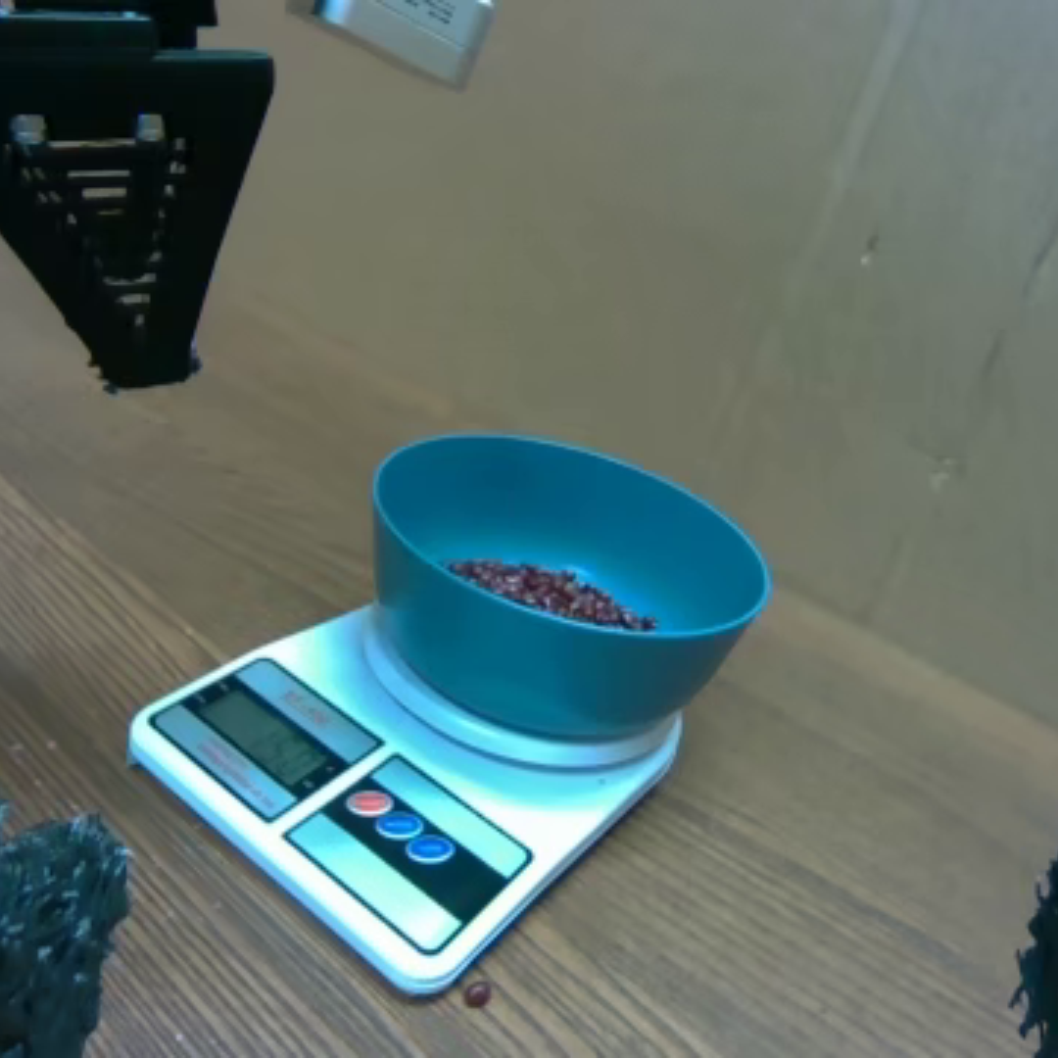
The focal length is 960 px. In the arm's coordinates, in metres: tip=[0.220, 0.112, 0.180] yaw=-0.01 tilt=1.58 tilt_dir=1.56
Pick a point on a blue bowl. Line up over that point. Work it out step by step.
Blue bowl: pixel (483, 498)
Going straight down, the gripper lands: below the image
Gap right in the image ~ -0.020 m
Gap up in the image ~ 0.351 m
Image right, in the arm's axes = (cos(yaw), sin(yaw)) = (cos(-0.01), sin(-0.01)) = (1.000, -0.010)
Image up, in the arm's axes = (-sin(yaw), cos(yaw)) = (0.010, 1.000)
Move = gap right * image right + gap up * image up = -0.020 * (1.000, -0.010) + 0.351 * (0.010, 1.000) = (-0.016, 0.351) m
Target = tip + move = (0.220, 0.112) + (-0.016, 0.351) = (0.204, 0.463) m
Distance to move = sqrt((-0.016)**2 + 0.351**2) = 0.351 m
Lined up already (within 0.02 m)? 0.351 >= 0.02, so no
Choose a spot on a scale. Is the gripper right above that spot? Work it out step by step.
Scale: pixel (409, 812)
Going straight down, the gripper lands: below the image
Gap right in the image ~ -0.014 m
Gap up in the image ~ 0.193 m
Image right, in the arm's axes = (cos(yaw), sin(yaw)) = (cos(-0.01), sin(-0.01)) = (1.000, -0.010)
Image up, in the arm's axes = (-sin(yaw), cos(yaw)) = (0.010, 1.000)
Move = gap right * image right + gap up * image up = -0.014 * (1.000, -0.010) + 0.193 * (0.010, 1.000) = (-0.012, 0.193) m
Target = tip + move = (0.220, 0.112) + (-0.012, 0.193) = (0.208, 0.305) m
Distance to move = sqrt((-0.012)**2 + 0.193**2) = 0.193 m
Lined up (within 0.02 m)? 0.193 >= 0.02, so no
